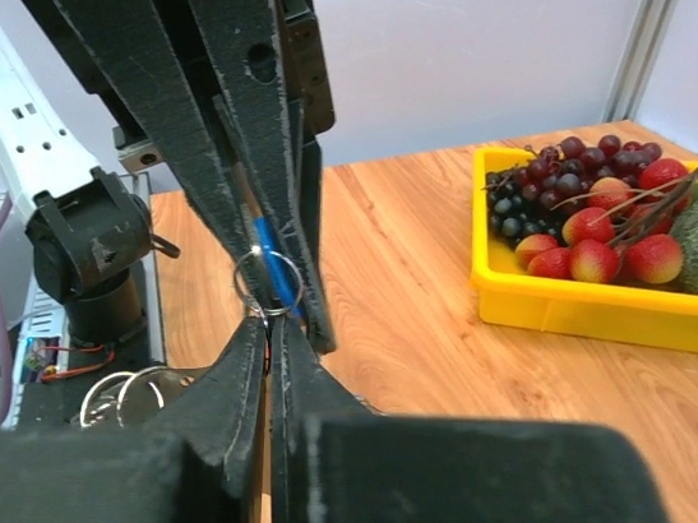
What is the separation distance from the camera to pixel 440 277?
56.2 centimetres

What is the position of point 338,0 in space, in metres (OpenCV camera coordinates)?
(-0.014, -0.317, 0.671)

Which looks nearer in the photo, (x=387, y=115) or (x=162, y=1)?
(x=162, y=1)

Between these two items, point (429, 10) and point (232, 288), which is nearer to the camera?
point (232, 288)

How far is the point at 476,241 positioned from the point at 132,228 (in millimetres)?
297

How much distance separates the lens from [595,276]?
18.98 inches

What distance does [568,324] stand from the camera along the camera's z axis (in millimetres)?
490

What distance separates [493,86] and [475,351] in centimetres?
47.4

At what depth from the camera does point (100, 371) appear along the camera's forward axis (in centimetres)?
43.4

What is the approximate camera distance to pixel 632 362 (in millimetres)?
481

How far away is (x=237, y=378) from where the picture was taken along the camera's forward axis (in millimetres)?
98

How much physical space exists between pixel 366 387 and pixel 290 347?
13.39 inches

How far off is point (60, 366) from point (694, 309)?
19.93 inches

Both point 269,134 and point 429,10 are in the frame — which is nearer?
point 269,134

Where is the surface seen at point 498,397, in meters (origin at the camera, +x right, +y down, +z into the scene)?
(0.113, 0.106, 0.444)

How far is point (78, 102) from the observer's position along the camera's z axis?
2.090 ft

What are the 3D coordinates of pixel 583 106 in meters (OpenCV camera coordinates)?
(0.351, -0.235, 0.890)

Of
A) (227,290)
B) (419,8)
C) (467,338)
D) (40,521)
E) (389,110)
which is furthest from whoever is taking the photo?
(389,110)

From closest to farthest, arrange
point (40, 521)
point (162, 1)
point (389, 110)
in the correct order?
point (40, 521) < point (162, 1) < point (389, 110)

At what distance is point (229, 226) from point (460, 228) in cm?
51.1

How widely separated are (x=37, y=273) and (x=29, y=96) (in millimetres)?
133

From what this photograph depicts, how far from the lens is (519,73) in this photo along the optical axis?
2.681 feet

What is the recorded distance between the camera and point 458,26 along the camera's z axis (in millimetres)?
745
